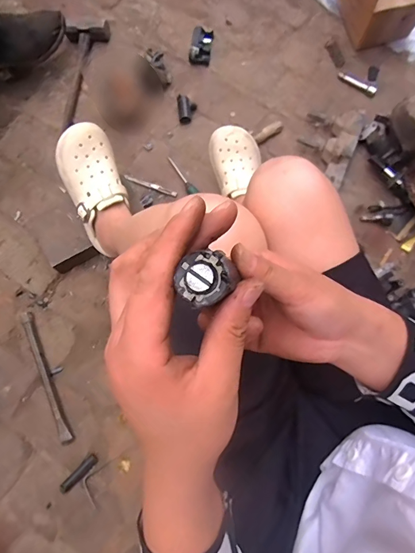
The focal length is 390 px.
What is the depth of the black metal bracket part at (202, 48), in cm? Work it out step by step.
Opposite edges: (202, 26), (195, 65)
Actual span ≈ 9.9 cm
Span in pixels = √((202 - 195)² + (65 - 26)²) = 40 px
Depth = focal length × actual span / span in pixels = 390 × 9.9 / 40 = 96.5 cm
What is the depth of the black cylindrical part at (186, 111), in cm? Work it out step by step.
Opposite edges: (181, 94), (184, 124)
Actual span ≈ 7.4 cm
Span in pixels = √((184 - 181)² + (124 - 94)²) = 30 px
Depth = focal length × actual span / span in pixels = 390 × 7.4 / 30 = 96.2 cm
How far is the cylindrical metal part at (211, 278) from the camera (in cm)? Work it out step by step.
Opposite edges: (173, 278), (240, 278)
Actual span ≈ 3.1 cm
Span in pixels = 240 - 173 = 67 px
Depth = focal length × actual span / span in pixels = 390 × 3.1 / 67 = 18.0 cm
